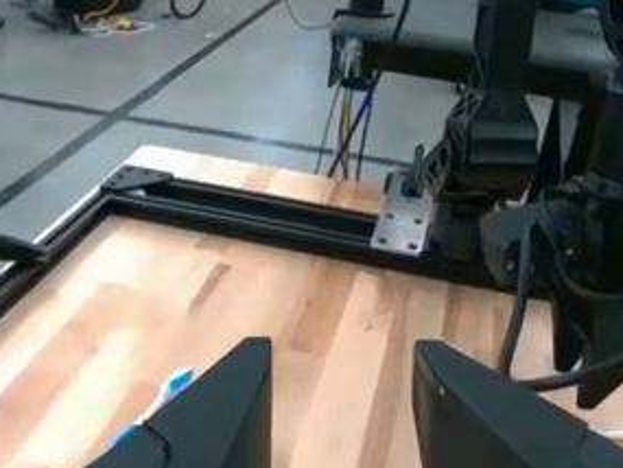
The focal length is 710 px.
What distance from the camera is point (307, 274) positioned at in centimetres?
67.8

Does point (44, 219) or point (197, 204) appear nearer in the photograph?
point (197, 204)

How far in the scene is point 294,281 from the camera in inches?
26.17

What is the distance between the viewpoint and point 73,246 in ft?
2.223

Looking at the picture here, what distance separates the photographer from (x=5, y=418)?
19.05 inches

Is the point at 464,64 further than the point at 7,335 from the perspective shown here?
Yes

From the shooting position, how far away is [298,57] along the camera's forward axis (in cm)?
398.8

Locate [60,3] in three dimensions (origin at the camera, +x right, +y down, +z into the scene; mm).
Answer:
(-1473, -1349, 4078)

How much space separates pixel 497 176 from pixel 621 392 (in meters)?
0.204

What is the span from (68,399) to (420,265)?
0.350m

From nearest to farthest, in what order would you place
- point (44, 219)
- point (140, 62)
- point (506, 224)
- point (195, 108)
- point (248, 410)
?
point (248, 410), point (506, 224), point (44, 219), point (195, 108), point (140, 62)

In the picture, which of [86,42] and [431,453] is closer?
[431,453]

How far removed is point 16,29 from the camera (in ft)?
13.245

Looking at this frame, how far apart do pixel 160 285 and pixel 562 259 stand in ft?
1.177

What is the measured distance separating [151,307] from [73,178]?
6.941 ft

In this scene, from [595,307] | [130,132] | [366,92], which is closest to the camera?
[595,307]

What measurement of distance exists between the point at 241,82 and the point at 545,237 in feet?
10.865

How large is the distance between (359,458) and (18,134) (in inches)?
107.06

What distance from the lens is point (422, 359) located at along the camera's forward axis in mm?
100

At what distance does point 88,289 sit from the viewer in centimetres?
62.3

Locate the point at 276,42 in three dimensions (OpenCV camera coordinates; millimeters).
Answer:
(-212, -1128, 4186)

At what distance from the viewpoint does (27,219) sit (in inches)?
90.09

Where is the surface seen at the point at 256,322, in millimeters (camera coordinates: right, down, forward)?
(-48, 76, 607)
